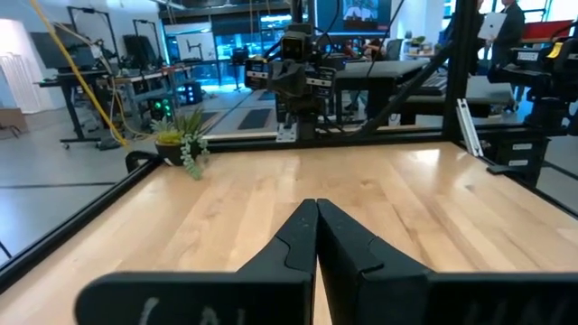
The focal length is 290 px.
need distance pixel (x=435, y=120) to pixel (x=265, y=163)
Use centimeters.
Roughly 56.4 centimetres.
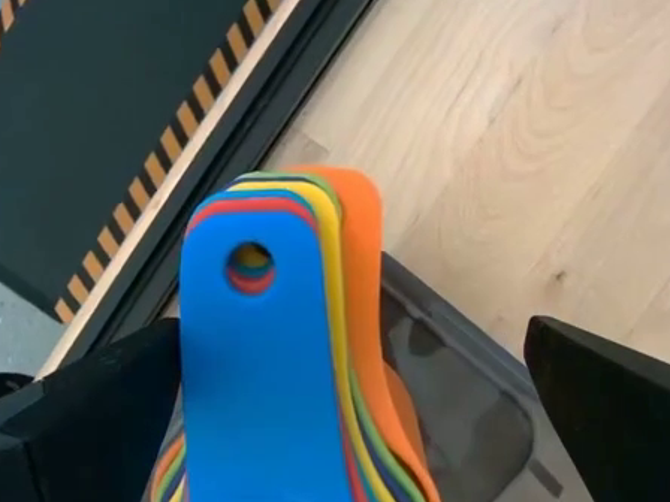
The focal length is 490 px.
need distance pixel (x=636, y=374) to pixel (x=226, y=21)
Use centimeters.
Roughly 107.6 centimetres.
